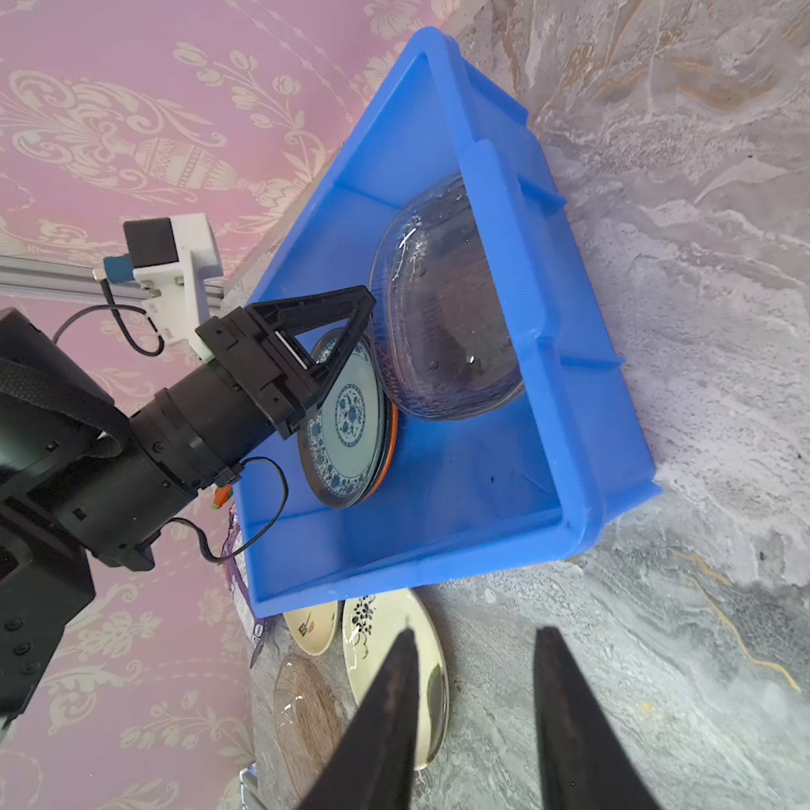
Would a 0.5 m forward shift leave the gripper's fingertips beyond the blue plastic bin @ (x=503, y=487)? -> Yes.
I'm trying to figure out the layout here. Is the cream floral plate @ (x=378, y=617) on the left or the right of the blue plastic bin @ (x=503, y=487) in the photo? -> Left.
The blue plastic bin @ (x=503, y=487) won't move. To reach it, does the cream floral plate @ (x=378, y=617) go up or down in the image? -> Up.
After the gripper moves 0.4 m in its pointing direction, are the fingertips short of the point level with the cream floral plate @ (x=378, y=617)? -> No.
